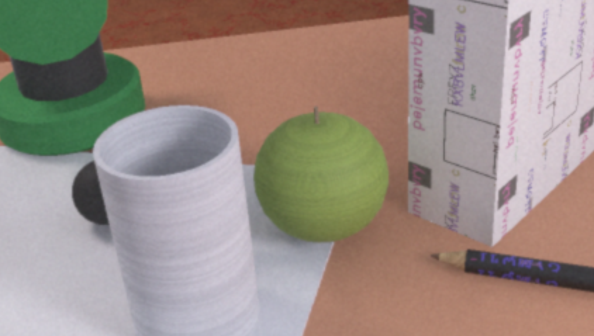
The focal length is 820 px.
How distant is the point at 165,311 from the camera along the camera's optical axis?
0.402m

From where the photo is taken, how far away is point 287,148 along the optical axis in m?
0.461

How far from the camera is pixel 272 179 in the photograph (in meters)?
0.463

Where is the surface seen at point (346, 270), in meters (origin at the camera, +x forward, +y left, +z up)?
(0.477, -0.029, -0.059)

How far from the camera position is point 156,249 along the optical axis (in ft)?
1.250

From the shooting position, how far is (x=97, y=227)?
0.526 metres

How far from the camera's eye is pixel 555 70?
1.555ft

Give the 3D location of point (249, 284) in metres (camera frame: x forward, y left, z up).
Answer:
(0.422, 0.024, -0.060)

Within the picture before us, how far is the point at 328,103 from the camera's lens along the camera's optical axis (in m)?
0.651

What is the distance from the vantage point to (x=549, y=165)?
1.683 feet

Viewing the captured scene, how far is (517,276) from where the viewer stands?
454 millimetres
